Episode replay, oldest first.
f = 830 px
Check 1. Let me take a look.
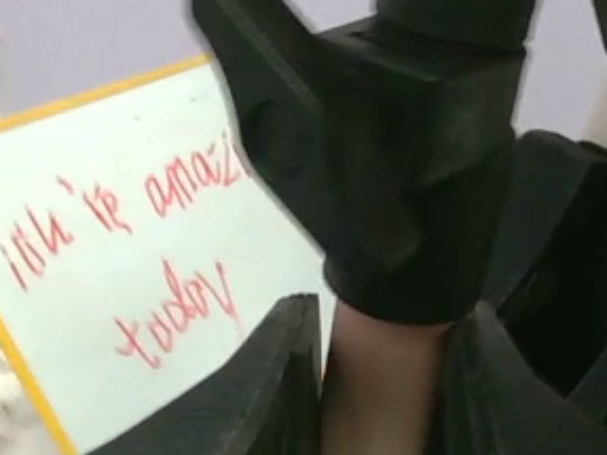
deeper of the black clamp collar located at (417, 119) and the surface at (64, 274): the surface at (64, 274)
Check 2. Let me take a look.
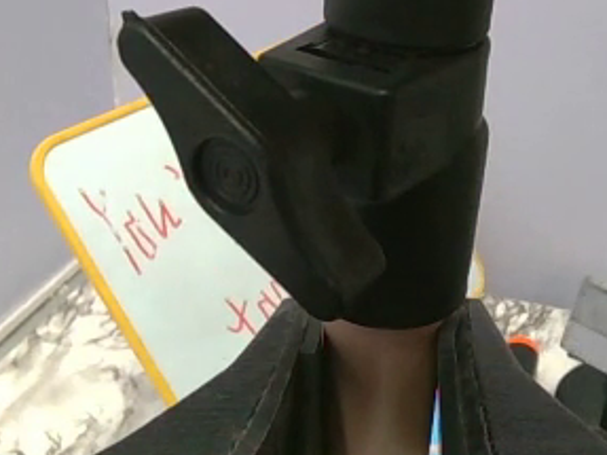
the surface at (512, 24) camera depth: 693 millimeters
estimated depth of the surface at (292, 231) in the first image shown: 724 millimeters
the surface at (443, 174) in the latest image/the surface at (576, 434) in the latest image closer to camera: the surface at (576, 434) in the latest image
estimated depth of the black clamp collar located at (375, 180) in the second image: 94 millimeters
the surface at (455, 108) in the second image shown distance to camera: 99 millimeters
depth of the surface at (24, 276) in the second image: 799 millimeters
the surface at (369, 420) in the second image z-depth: 127 millimeters
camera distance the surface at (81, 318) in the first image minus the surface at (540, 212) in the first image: 364 millimeters
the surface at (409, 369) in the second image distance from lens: 122 millimeters
